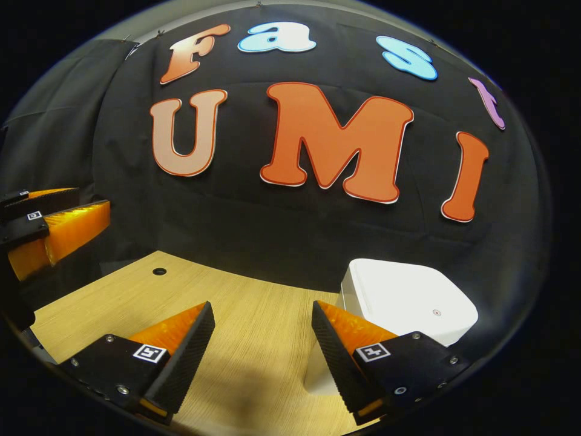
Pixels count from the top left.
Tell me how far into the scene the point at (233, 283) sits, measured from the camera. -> 618 mm
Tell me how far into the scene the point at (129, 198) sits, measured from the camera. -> 527 mm
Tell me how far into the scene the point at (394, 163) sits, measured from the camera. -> 406 mm
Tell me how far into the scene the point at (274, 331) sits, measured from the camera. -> 427 mm
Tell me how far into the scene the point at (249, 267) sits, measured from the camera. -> 631 mm
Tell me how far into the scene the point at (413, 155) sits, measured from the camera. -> 388 mm
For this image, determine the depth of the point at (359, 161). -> 422 mm
